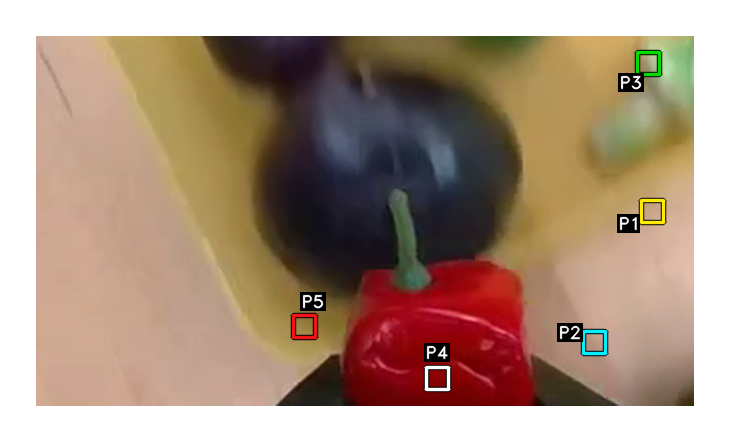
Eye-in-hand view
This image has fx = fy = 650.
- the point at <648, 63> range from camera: 18 cm.
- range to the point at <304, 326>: 21 cm.
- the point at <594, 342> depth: 19 cm.
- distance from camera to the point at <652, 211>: 19 cm.
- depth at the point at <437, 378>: 9 cm.
